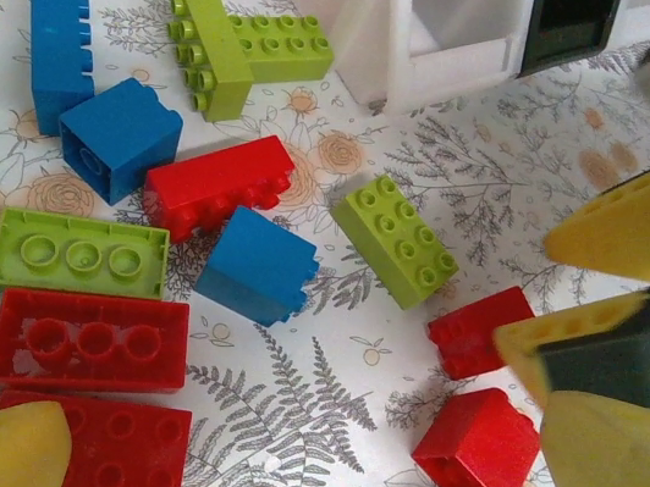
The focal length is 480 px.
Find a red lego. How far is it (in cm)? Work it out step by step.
Pixel: (55, 341)
Opposite edges: (83, 390), (91, 295)
Apparent size = √((91 - 83)² + (390 - 295)²) = 95 px
True size ≈ 3.3 cm
Depth = focal length · true size / apparent size = 480 · 3.3 / 95 = 16.7 cm
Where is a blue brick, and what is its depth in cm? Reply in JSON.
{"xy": [121, 133], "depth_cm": 19.4}
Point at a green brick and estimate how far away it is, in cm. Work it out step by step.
Pixel: (397, 245)
Opposite edges: (355, 191), (434, 291)
Apparent size = √((434 - 355)² + (291 - 191)²) = 127 px
True size ≈ 6.2 cm
Depth = focal length · true size / apparent size = 480 · 6.2 / 127 = 23.4 cm
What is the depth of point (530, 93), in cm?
36.7
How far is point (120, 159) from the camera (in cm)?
18.9
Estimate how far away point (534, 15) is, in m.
0.300
